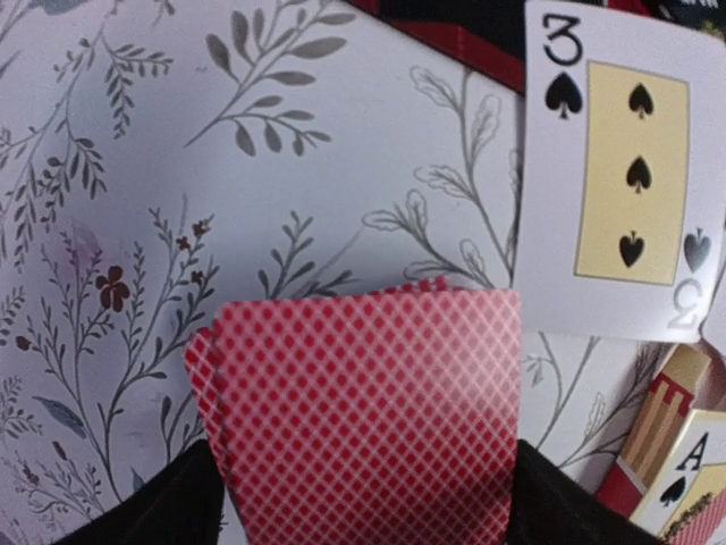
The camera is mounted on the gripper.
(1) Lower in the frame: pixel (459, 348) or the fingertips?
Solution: the fingertips
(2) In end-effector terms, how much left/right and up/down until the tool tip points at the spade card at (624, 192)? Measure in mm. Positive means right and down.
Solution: (66, -69)
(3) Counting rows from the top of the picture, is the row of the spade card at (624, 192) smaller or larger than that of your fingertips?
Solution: smaller
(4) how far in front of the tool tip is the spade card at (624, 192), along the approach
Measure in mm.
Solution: 19
